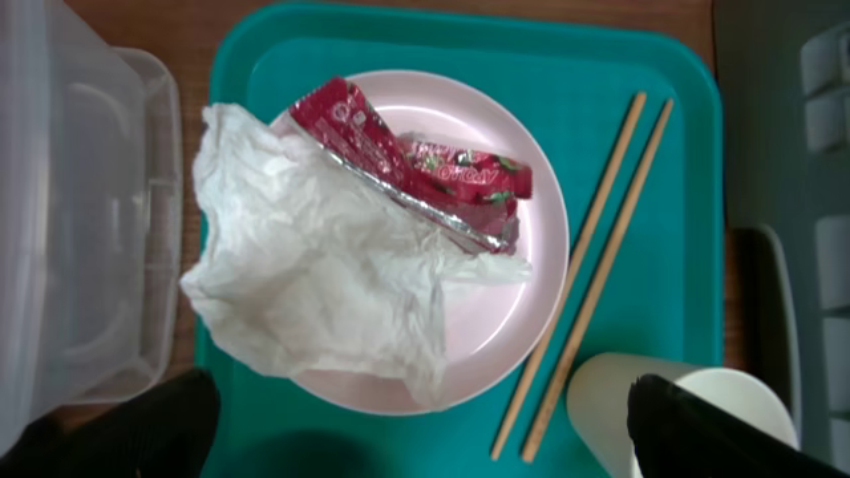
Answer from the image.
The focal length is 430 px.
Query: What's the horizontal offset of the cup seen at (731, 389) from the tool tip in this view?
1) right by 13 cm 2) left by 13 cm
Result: 1
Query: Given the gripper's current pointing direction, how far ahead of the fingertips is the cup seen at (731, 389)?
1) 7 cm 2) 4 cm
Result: 1
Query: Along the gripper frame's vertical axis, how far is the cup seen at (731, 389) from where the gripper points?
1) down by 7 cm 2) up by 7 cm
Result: 1
